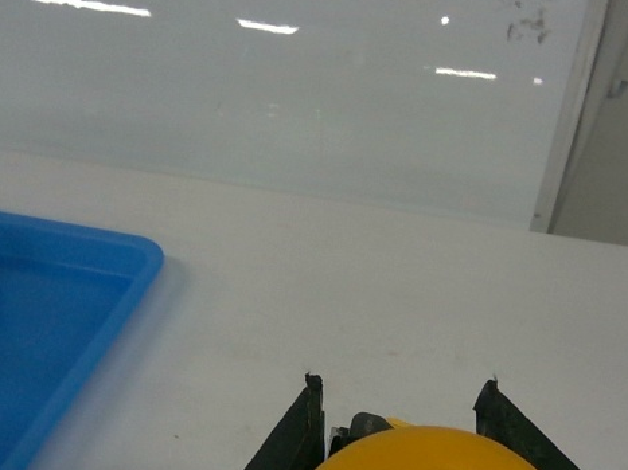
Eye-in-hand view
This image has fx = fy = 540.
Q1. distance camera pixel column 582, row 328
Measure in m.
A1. 0.454 m

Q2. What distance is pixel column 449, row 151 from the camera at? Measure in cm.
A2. 57.9 cm

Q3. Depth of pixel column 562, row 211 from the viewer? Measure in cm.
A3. 59.4 cm

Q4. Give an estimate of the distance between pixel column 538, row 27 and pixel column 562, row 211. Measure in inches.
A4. 7.7 in

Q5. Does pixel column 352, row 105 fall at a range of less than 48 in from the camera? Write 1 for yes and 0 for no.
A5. 1

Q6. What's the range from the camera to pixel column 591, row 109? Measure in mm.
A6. 539 mm

